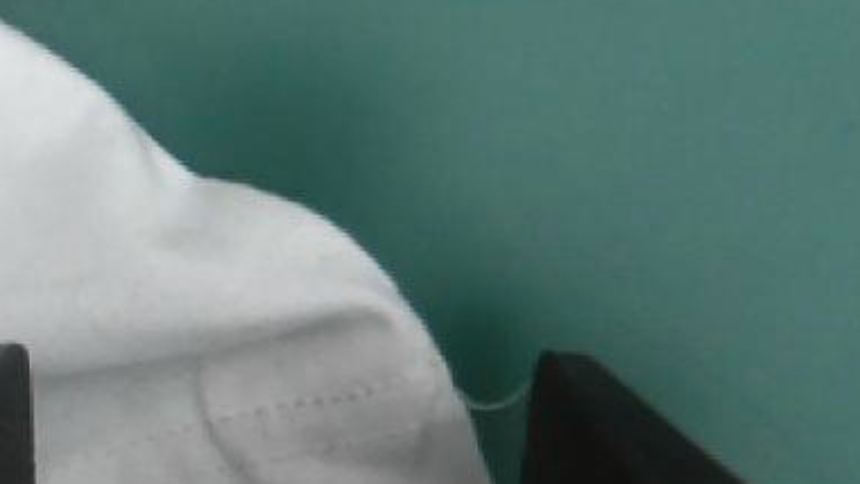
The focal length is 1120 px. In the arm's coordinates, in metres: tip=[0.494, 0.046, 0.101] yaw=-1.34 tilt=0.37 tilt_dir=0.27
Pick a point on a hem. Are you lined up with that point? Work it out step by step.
Hem: pixel (327, 412)
Where the gripper would land: (279, 397)
Error right in the image ≈ 0.006 m
Error up in the image ≈ -0.001 m
Image right, in the arm's axes = (cos(yaw), sin(yaw)) = (cos(-1.34), sin(-1.34)) = (0.229, -0.973)
Image up, in the arm's axes = (-sin(yaw), cos(yaw)) = (0.973, 0.229)
Move = error right × image right + error up × image up = 0.006 × (0.229, -0.973) + (-0.001) × (0.973, 0.229) = (0.000, -0.006) m
New position = tip + move = (0.494, 0.046) + (0.000, -0.006) = (0.494, 0.040) m
Distance to move = √(0.000² + (-0.006)²) = 0.006 m
Lined up (within 0.02 m)? 0.006 < 0.02, so yes
